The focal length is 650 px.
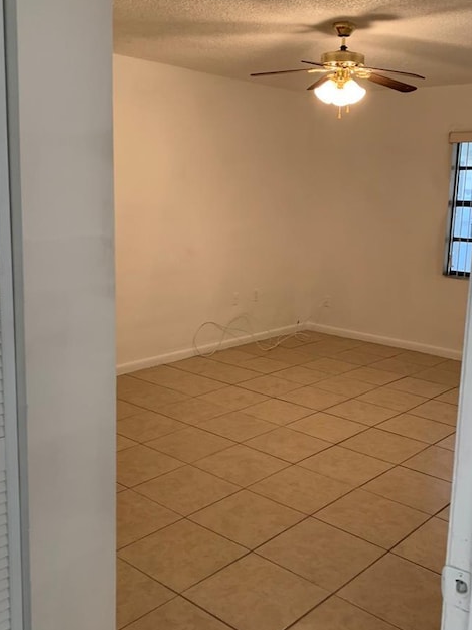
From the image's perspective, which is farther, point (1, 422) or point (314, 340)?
point (314, 340)

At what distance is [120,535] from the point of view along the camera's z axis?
9.13 feet

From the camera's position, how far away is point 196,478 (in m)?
3.31

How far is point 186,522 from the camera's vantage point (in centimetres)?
288

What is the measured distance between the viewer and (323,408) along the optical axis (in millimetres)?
4417

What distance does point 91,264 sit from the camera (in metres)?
1.57

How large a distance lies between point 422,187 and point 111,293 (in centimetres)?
468

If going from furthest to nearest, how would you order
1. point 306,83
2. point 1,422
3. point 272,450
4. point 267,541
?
point 306,83
point 272,450
point 267,541
point 1,422

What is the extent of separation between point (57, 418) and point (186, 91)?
13.3 ft

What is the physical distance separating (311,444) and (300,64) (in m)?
2.84

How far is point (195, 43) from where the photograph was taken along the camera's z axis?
4.15m

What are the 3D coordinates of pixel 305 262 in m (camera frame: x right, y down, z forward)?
(0.70, -0.53, 6.54)

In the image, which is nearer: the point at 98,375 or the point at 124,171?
the point at 98,375

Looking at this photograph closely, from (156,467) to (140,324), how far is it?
1833 mm

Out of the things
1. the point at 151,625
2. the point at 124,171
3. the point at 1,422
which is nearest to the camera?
the point at 1,422

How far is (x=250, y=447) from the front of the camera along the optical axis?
147 inches

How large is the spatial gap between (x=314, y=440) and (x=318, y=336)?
8.84 ft

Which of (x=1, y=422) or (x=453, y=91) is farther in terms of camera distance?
(x=453, y=91)

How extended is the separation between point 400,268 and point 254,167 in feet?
5.36

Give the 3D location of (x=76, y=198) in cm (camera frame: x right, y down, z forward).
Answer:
(-37, -27, 151)

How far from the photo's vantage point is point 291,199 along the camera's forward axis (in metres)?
6.28

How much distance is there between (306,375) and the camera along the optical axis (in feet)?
16.9

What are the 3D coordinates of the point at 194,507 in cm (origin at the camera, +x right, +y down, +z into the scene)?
(-19, 89, 302)
